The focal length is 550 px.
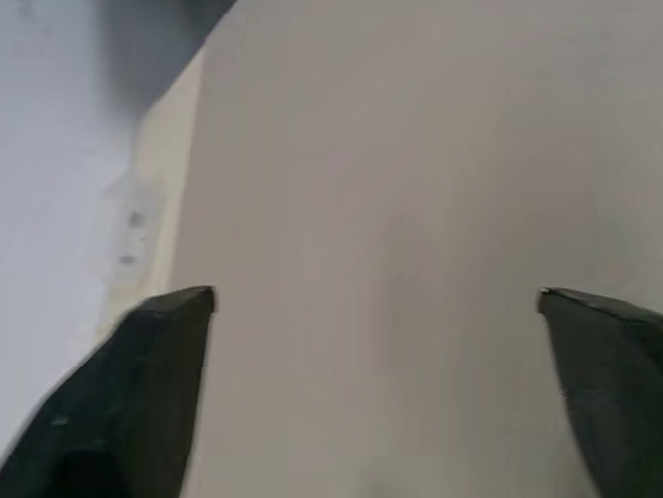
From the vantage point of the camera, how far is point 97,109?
787 mm

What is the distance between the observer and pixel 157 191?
2.206 feet

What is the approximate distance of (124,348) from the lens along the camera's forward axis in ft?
0.229

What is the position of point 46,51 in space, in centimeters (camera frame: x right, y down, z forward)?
(-41.1, -28.4, 78.1)

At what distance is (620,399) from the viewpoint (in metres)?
0.075

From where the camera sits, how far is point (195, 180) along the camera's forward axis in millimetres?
565

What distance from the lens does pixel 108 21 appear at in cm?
84.7

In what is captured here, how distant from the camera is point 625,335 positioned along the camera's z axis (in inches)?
2.94

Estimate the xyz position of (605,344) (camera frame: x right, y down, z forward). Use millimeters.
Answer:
(41, 14, 80)

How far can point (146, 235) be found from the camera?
0.659m

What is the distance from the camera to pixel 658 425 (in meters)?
0.067

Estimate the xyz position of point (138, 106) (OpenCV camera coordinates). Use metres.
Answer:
(-0.291, -0.215, 0.822)
